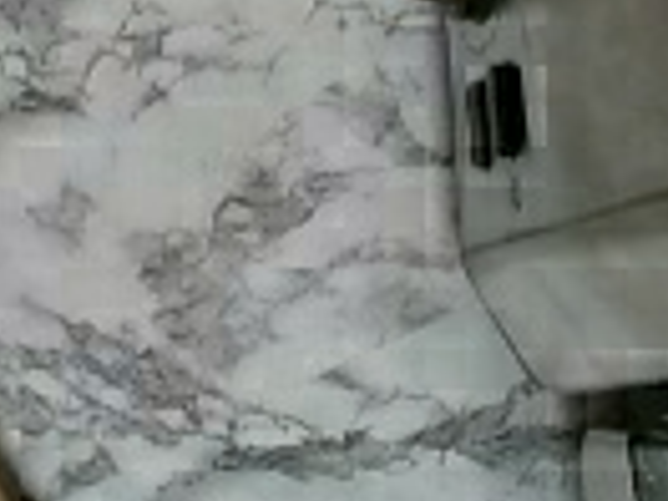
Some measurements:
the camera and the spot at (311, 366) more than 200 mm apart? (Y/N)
Y

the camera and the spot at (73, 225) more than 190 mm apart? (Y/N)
Y

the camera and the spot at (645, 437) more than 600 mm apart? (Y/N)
N

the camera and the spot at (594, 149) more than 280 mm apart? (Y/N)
N

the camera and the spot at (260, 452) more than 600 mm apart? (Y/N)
N

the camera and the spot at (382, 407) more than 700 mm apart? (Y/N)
N

